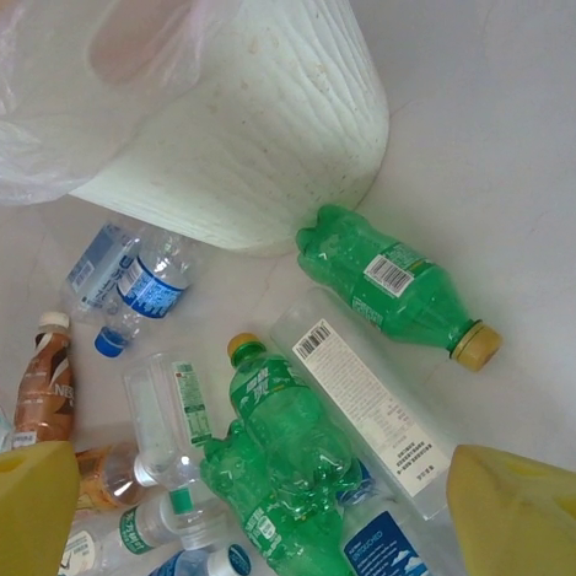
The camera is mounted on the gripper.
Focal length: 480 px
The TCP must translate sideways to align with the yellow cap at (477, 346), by 13.5 cm right.
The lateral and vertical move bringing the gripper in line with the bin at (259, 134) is 0.2 cm left and 3.0 cm up.
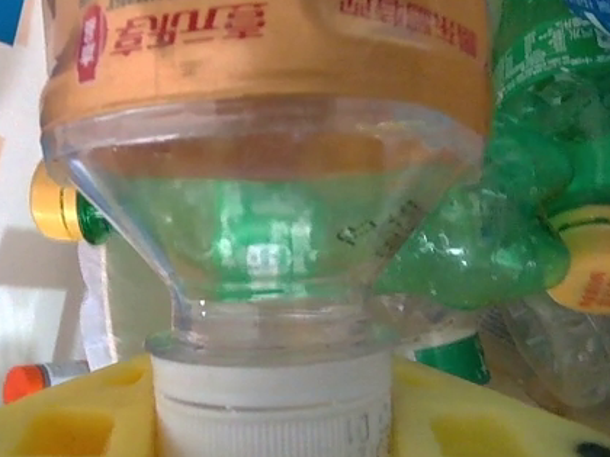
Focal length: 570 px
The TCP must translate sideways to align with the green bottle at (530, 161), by 7.5 cm right.
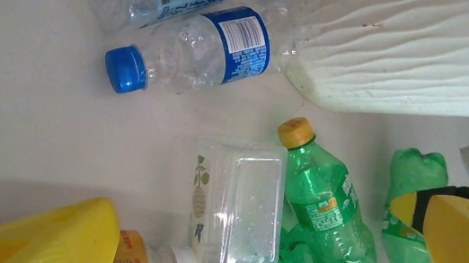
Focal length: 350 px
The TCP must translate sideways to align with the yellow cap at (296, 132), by 2.4 cm right.
